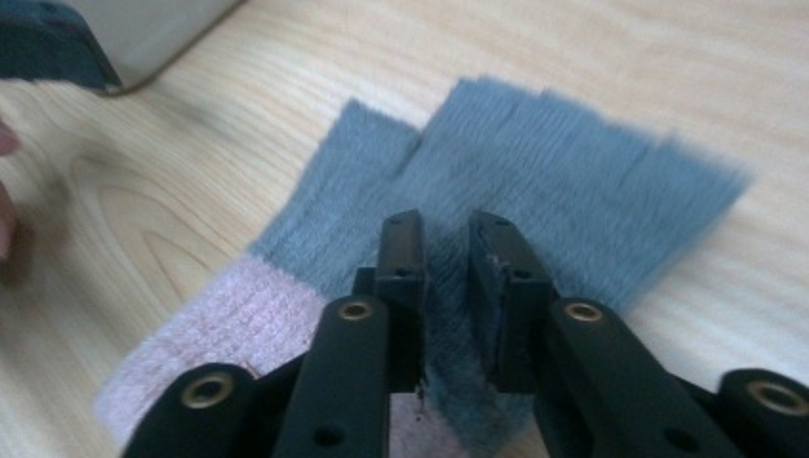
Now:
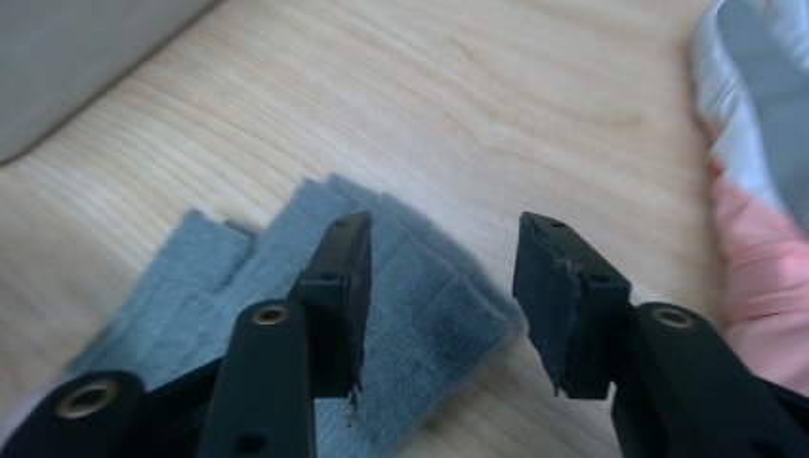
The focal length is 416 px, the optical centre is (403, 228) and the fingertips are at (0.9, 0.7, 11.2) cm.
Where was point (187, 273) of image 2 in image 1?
[357, 161]
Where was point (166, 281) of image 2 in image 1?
[333, 174]
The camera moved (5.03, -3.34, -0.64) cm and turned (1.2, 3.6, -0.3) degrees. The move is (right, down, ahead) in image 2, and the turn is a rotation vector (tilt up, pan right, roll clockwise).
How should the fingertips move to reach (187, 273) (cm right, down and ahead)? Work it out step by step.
Match in image 1: (357, 161)
Lens distortion: small
Corrected for the turn = (357, 161) rotated by (-1.2, -3.6, 0.3) degrees = (331, 169)
Parallax in x = 331 - 187 = 144 px
Pixels from centre = 331 - 403 = -72 px
Depth = (focal length * move right - pixels from centre * move ahead) / parallax = (416 * 5.03 - (-72) * (-0.64)) / 144 = (2092.48 - 46.08) / 144 = 2046.4 / 144 = 14.2 cm
Right of the camera = (x - centre x) * depth / focal length = (187 - 403) * 14.2 / 416 = -7.4 cm
Down from the camera = (y - centre y) * depth / focal length = (273 - 228) * 14.2 / 416 = 1.5 cm
From the fingertips = (right, down, depth) - fingertips = (-7.4, 1.5, 14.2) - (0.9, 0.7, 11.2) = (-8.3, 0.8, 3.0) cm
Between the fingers? no
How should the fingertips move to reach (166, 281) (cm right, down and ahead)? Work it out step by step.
Match in image 1: (333, 174)
Lens distortion: small
Corrected for the turn = (333, 174) rotated by (-1.2, -3.6, 0.3) degrees = (306, 182)
Parallax in x = 306 - 166 = 140 px
Pixels from centre = 306 - 403 = -97 px
Depth = (focal length * move right - pixels from centre * move ahead) / parallax = (416 * 5.03 - (-97) * (-0.64)) / 140 = (2092.48 - 62.08) / 140 = 2030.4 / 140 = 14.5 cm
Right of the camera = (x - centre x) * depth / focal length = (166 - 403) * 14.5 / 416 = -8.3 cm
Down from the camera = (y - centre y) * depth / focal length = (281 - 228) * 14.5 / 416 = 1.8 cm
From the fingertips = (right, down, depth) - fingertips = (-8.3, 1.8, 14.5) - (0.9, 0.7, 11.2) = (-9.2, 1.1, 3.3) cm
Between the fingers? no
